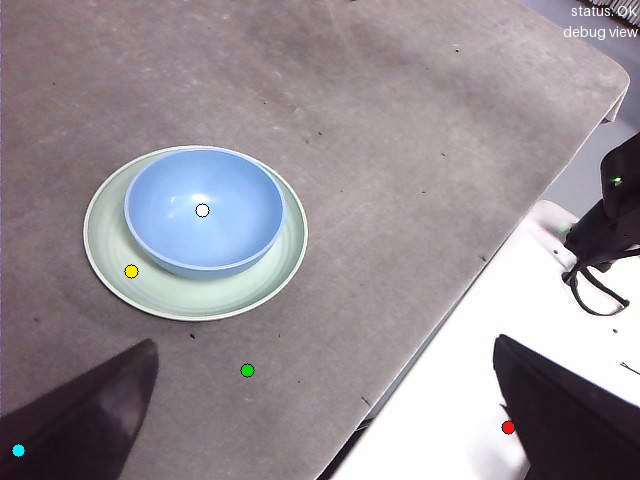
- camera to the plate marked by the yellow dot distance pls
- Roughly 16 inches.
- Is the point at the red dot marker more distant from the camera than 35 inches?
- No.
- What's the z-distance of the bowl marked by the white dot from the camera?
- Close to 18 inches.
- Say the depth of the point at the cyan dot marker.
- Depth: 3 inches.
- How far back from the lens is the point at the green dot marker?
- Estimated at 15 inches.
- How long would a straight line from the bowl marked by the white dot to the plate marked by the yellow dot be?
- Best guess: 4 inches.
